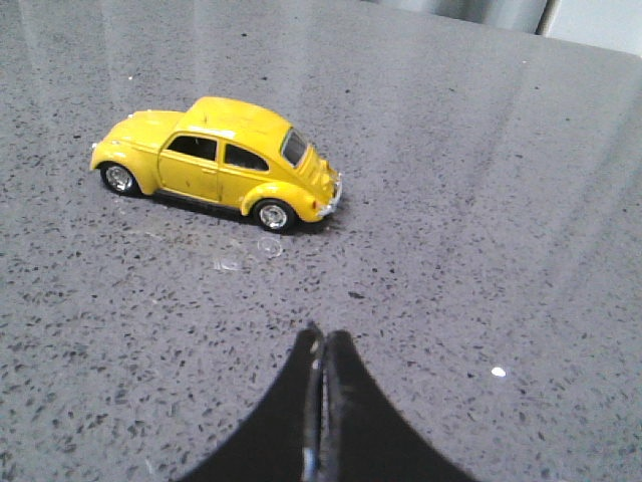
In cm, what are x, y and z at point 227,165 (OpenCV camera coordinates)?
(-4.0, -2.7, 20.0)

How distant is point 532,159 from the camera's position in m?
0.31

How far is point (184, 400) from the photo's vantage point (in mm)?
145

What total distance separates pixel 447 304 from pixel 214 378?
0.09 meters

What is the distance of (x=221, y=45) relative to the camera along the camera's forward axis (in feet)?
1.26

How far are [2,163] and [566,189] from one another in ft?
0.95

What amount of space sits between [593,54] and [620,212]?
1.114 feet

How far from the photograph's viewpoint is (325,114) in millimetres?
316

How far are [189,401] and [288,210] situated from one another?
0.286 feet

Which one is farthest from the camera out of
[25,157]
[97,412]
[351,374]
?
[25,157]

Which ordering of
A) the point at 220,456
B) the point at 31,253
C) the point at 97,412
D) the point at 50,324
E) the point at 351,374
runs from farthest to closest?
the point at 31,253, the point at 50,324, the point at 97,412, the point at 351,374, the point at 220,456

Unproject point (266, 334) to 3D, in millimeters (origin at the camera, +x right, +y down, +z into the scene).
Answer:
(-20, 36, 168)

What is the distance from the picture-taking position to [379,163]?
276mm

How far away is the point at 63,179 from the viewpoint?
22.0 cm

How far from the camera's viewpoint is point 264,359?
0.526ft

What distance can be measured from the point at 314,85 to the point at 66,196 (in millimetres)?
195

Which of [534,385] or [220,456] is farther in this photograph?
[534,385]

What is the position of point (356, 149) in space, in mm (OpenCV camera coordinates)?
(18, -47, 285)

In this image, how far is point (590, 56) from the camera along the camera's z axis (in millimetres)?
523

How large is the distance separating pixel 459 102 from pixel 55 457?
33.2cm

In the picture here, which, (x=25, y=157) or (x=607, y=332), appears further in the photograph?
(x=25, y=157)

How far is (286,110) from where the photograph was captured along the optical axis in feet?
1.02

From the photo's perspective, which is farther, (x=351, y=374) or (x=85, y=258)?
(x=85, y=258)
